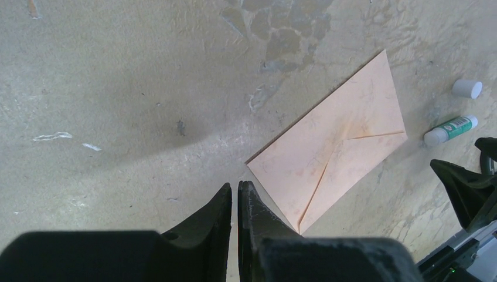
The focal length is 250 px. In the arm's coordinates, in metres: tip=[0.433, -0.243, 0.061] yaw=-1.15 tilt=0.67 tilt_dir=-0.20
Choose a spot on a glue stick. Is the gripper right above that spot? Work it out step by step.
Glue stick: at (461, 124)
Spot straight below the gripper: (215, 158)
Offset right in the image ≈ 0.306 m
Offset up in the image ≈ -0.001 m
Image right, in the arm's axes = (cos(yaw), sin(yaw)) = (cos(-1.15), sin(-1.15)) = (0.408, -0.913)
Image up, in the arm's axes = (-sin(yaw), cos(yaw)) = (0.913, 0.408)
Move = offset right × image right + offset up × image up = 0.306 × (0.408, -0.913) + (-0.001) × (0.913, 0.408) = (0.124, -0.280) m
Target = tip + move = (0.433, -0.243) + (0.124, -0.280) = (0.557, -0.523) m
Length of the move = √(0.124² + (-0.280)²) = 0.306 m
Lined up (within 0.02 m)? 0.306 ≥ 0.02, so no
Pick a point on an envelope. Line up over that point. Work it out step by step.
Envelope: at (344, 137)
Spot straight below the gripper: (215, 158)
Offset right in the image ≈ 0.128 m
Offset up in the image ≈ 0.000 m
Image right, in the arm's axes = (cos(yaw), sin(yaw)) = (cos(-1.15), sin(-1.15)) = (0.408, -0.913)
Image up, in the arm's axes = (-sin(yaw), cos(yaw)) = (0.913, 0.408)
Move = offset right × image right + offset up × image up = 0.128 × (0.408, -0.913) + 0.000 × (0.913, 0.408) = (0.052, -0.117) m
Target = tip + move = (0.433, -0.243) + (0.052, -0.117) = (0.485, -0.360) m
Length of the move = √(0.052² + (-0.117)²) = 0.128 m
Already lined up (within 0.02 m)? 0.128 ≥ 0.02, so no
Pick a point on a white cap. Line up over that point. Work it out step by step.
White cap: at (466, 88)
Spot straight below the gripper: (215, 158)
Offset right in the image ≈ 0.295 m
Offset up in the image ≈ 0.042 m
Image right, in the arm's axes = (cos(yaw), sin(yaw)) = (cos(-1.15), sin(-1.15)) = (0.408, -0.913)
Image up, in the arm's axes = (-sin(yaw), cos(yaw)) = (0.913, 0.408)
Move = offset right × image right + offset up × image up = 0.295 × (0.408, -0.913) + 0.042 × (0.913, 0.408) = (0.159, -0.252) m
Target = tip + move = (0.433, -0.243) + (0.159, -0.252) = (0.592, -0.495) m
Length of the move = √(0.159² + (-0.252)²) = 0.298 m
Already lined up (within 0.02 m)? 0.298 ≥ 0.02, so no
